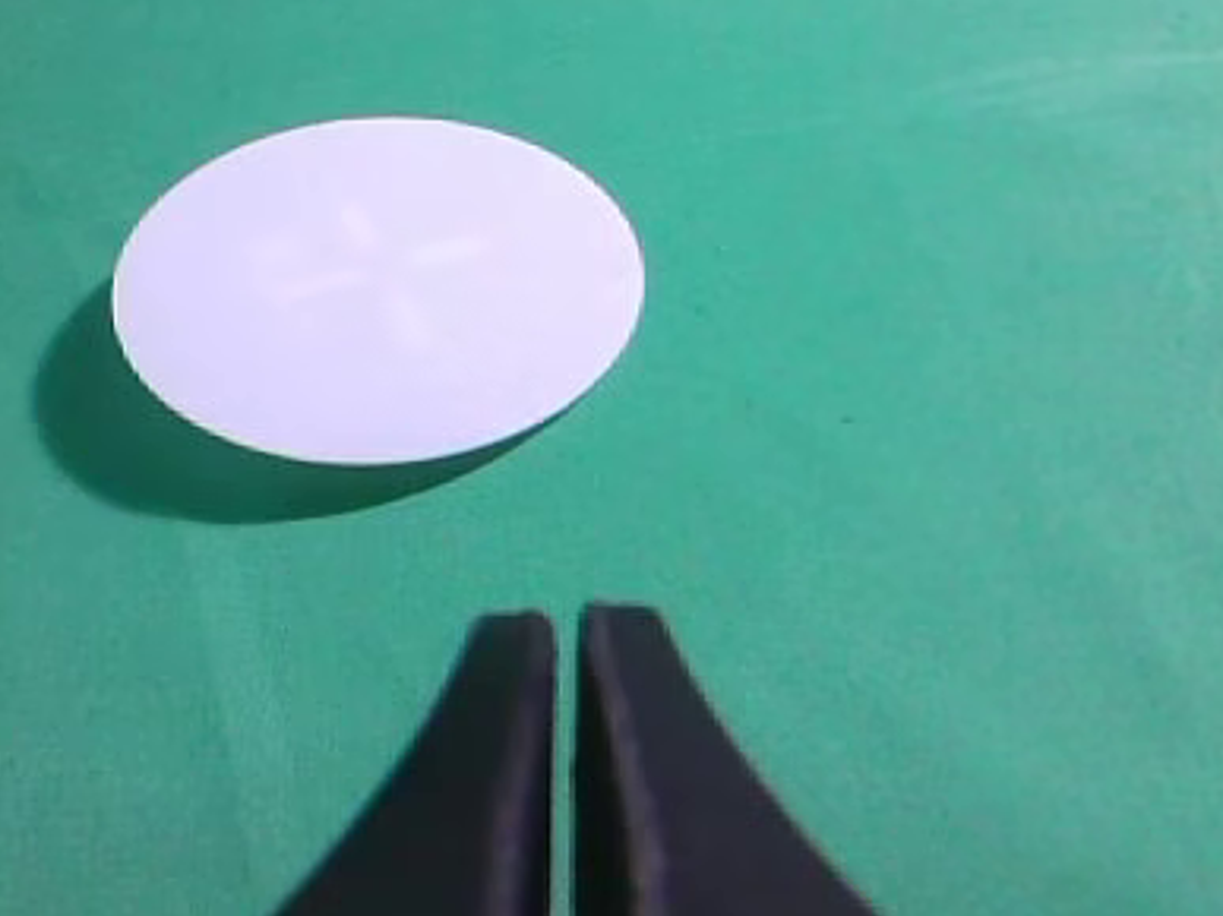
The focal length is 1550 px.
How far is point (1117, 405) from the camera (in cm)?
30.1
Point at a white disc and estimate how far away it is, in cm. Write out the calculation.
Pixel: (365, 292)
Edges: (115, 290), (643, 290)
Span in pixels = 643 - 115 = 528 px
Real span: about 11.7 cm
Distance = focal length * real span / span in pixels = 1550 * 11.7 / 528 = 34.3 cm
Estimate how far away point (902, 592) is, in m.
0.27
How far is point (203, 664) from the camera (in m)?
0.28
